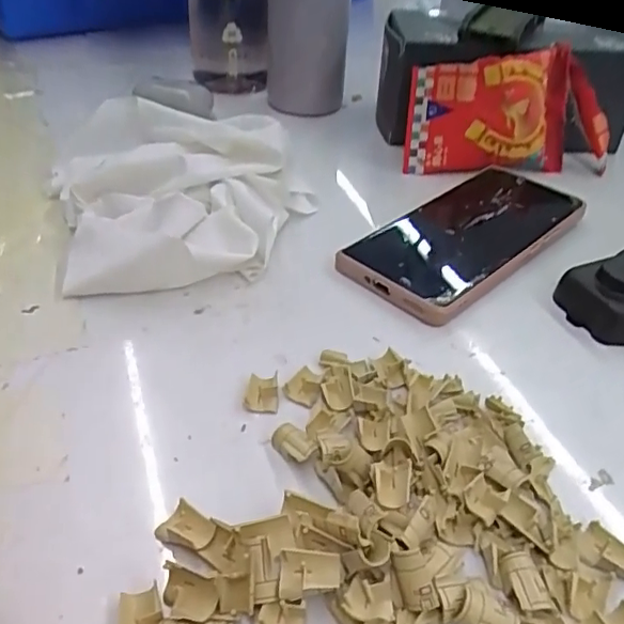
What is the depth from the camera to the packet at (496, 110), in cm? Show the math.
Edges: (407, 109), (566, 109)
Actual size across the line of sight ~ 11.3 cm
Apparent size = 566 - 407 = 159 px
Focal length ~ 610 px
Depth = focal length * actual size / apparent size = 610 * 11.3 / 159 = 43.4 cm
